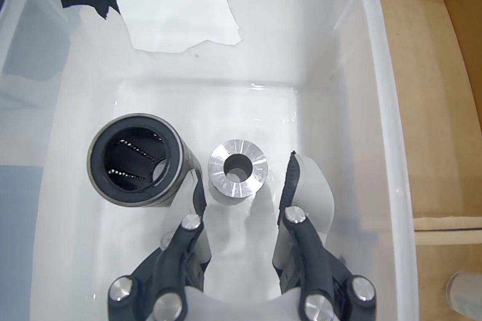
Prompt: need width of the black linear bearing at (135,159)
In centimetres, please. Return JSON.
Response: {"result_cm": 5.4}

Prompt: I'd like the distance from the camera to the black linear bearing at (135,159). In centimetres, please. Return JSON.
Response: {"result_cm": 13.5}

Prompt: What depth would a depth sensor at the camera report for the silver bushing at (238,173), in centimetres? Return JSON.
Response: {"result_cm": 14.1}

Prompt: How far from the black linear bearing at (135,159) is the silver bushing at (238,173), in centimetres? Return JSON.
Response: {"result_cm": 7.0}

